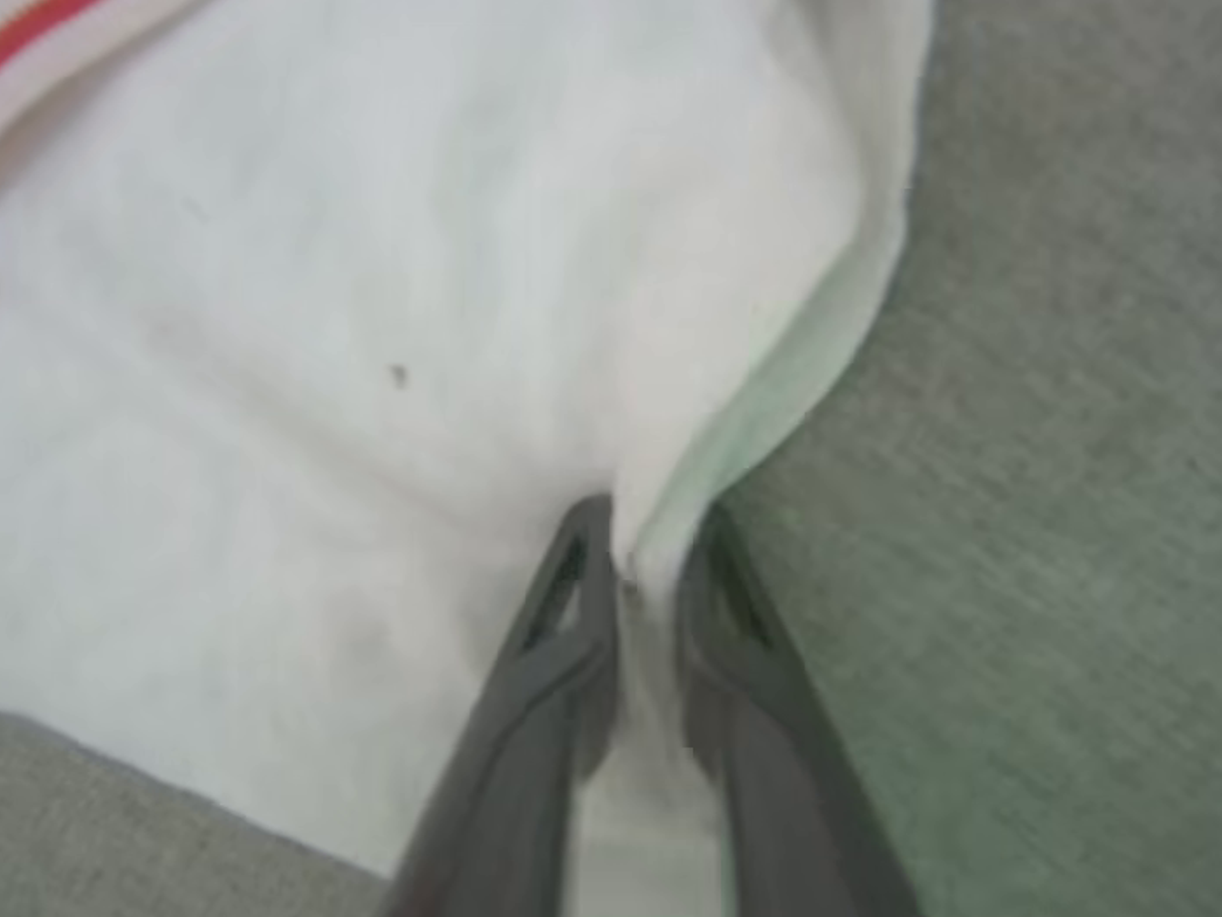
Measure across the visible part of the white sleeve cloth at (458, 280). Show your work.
True size ≈ 9.4 cm
Endpoints: (39, 109), (797, 419)
Size in the image = √((797 − 39)² + (419 − 109)²) = 819 px
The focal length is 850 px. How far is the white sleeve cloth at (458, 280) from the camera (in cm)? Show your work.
Depth = focal length × true size ÷ size in the image = 850 × 9.4 ÷ 819 = 9.8 cm
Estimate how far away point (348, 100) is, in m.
0.091
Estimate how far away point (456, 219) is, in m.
0.093
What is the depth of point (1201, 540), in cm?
8.6
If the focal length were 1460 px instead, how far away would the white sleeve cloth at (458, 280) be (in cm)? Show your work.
Depth = focal length × true size ÷ size in the image = 1460 × 9.4 ÷ 819 = 16.8 cm
